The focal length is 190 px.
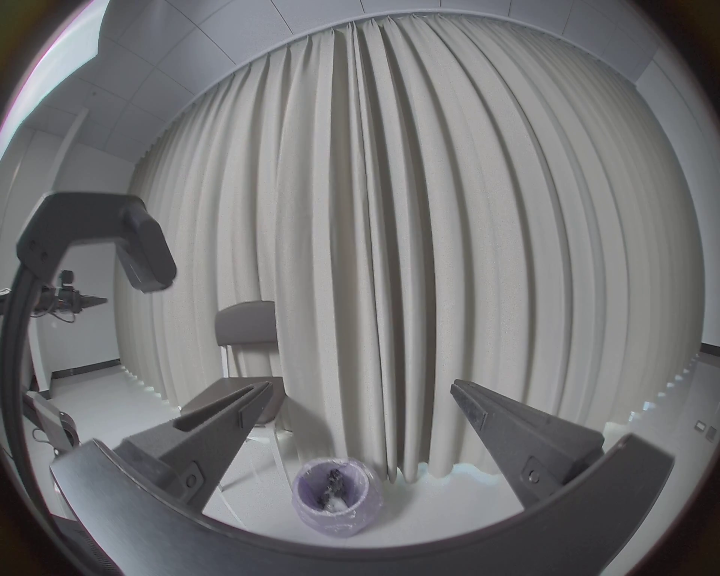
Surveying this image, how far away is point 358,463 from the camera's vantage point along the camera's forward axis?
51.3 centimetres

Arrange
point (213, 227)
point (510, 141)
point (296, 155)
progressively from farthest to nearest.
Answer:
point (213, 227) → point (296, 155) → point (510, 141)

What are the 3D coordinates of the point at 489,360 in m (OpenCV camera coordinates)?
(0.420, 0.229, 0.530)

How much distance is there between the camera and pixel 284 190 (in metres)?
0.701

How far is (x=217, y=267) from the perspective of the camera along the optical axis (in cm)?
90.0

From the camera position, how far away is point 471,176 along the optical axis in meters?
0.530

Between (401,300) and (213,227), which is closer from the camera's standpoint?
(401,300)

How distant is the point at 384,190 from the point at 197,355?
4.347 feet

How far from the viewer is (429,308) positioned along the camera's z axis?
59.6 centimetres

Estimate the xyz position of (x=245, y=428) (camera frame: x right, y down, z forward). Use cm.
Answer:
(-4.8, 5.9, 6.4)

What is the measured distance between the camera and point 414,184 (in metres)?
0.567

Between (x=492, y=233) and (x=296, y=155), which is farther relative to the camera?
(x=296, y=155)

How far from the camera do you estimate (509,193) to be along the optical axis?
0.462m

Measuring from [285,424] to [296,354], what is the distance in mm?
597

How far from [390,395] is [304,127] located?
1.147 meters

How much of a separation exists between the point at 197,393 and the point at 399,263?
139.4 centimetres

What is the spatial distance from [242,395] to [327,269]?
574mm

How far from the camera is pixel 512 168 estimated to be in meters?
0.459

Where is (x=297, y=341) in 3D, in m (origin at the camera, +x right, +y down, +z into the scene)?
(-0.239, 0.201, 0.708)

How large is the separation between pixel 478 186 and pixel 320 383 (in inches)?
36.36

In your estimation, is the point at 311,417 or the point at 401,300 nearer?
the point at 401,300

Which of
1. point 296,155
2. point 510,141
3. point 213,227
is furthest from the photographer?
point 213,227

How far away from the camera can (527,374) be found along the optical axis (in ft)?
1.538
